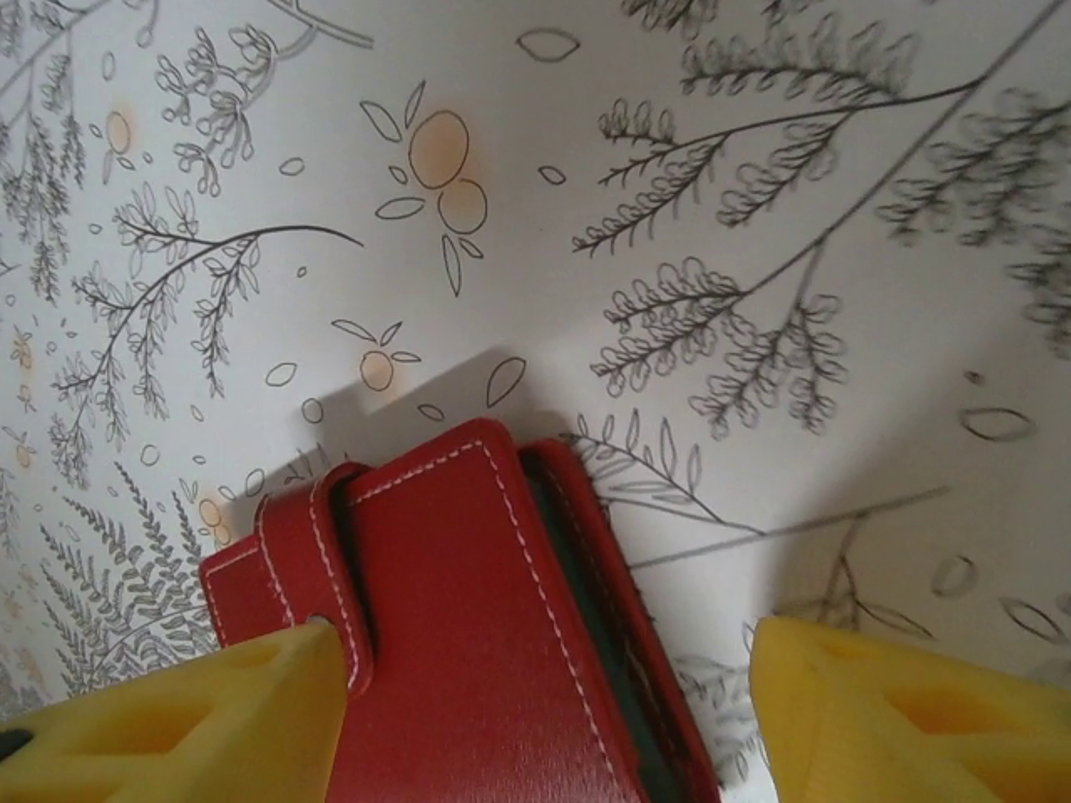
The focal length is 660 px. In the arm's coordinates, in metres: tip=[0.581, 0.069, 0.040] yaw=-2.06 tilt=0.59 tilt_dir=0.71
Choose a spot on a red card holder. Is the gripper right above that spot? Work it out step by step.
Red card holder: at (481, 693)
Going straight down, the gripper lands at: (568, 629)
Offset right in the picture ≈ -0.016 m
Offset up in the picture ≈ -0.017 m
Picture right, in the arm's axes = (cos(yaw), sin(yaw)) = (cos(-2.06), sin(-2.06)) = (-0.470, -0.883)
Picture up, in the arm's axes = (-sin(yaw), cos(yaw)) = (0.883, -0.470)
Move = offset right × picture right + offset up × picture up = -0.016 × (-0.470, -0.883) + (-0.017) × (0.883, -0.470) = (-0.007, 0.022) m
Goal = tip + move = (0.581, 0.069) + (-0.007, 0.022) = (0.574, 0.091) m
Length of the move = √((-0.007)² + 0.022²) = 0.023 m
Lined up (within 0.02 m)? 0.023 ≥ 0.02, so no
